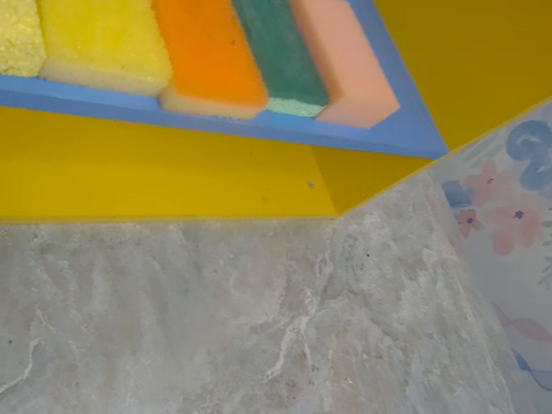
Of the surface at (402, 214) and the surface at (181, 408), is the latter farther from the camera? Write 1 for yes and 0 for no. 0
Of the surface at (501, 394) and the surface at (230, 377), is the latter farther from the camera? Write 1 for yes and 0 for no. 0
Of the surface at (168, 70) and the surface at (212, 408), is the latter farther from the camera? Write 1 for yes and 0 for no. 1
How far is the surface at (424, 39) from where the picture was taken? 52.7 cm
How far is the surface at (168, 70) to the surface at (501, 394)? 62.9 cm
